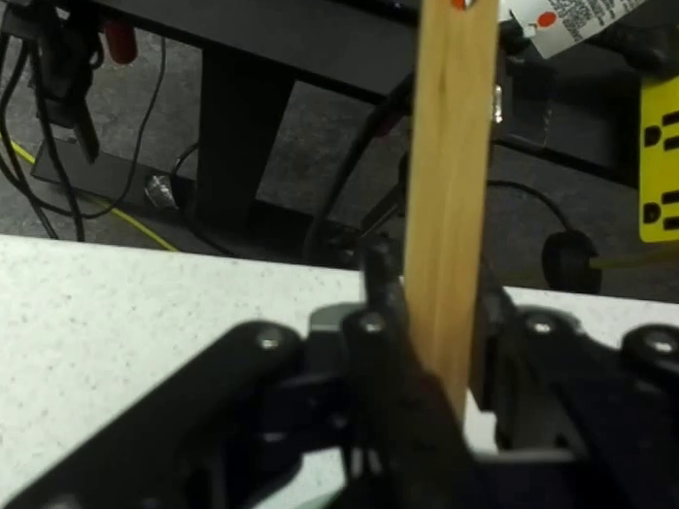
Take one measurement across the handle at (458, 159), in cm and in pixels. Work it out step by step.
Real size ≈ 1.4 cm
Edges: (410, 156), (487, 161)
Size in the image = √((487 − 410)² + (161 − 156)²) = 77 px
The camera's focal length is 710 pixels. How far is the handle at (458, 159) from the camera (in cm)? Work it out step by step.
Distance = focal length × real size ÷ size in the image = 710 × 1.4 ÷ 77 = 12.9 cm
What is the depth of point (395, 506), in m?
0.077
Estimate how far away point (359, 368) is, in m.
0.111
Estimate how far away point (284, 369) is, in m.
0.113
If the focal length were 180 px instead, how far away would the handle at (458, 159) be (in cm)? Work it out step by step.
Distance = focal length × real size ÷ size in the image = 180 × 1.4 ÷ 77 = 3.3 cm
